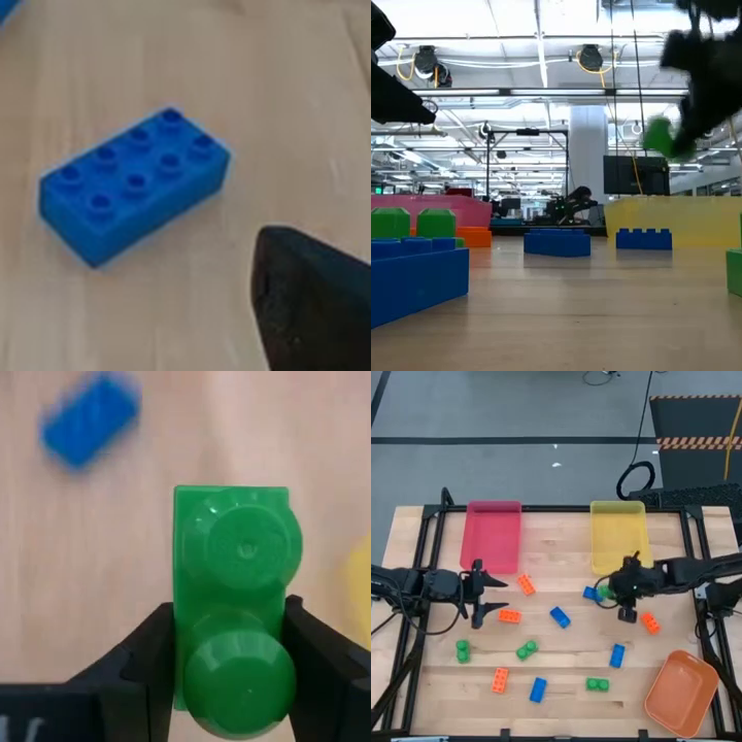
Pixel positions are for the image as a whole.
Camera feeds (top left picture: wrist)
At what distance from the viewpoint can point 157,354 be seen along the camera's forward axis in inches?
10.77

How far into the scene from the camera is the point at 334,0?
1.366 ft

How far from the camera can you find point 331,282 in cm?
9.4

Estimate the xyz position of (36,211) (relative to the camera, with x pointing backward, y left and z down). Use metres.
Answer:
(-0.304, 0.055, 0.010)

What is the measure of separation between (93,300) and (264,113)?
119mm

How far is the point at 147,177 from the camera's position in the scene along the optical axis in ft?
0.967

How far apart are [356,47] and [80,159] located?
156mm

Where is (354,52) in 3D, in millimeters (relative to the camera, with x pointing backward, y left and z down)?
(-391, -72, -59)

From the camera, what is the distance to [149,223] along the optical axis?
0.299 meters

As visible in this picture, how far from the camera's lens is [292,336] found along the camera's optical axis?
0.101 m

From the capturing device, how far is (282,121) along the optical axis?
0.355m

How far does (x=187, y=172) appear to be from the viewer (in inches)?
11.93
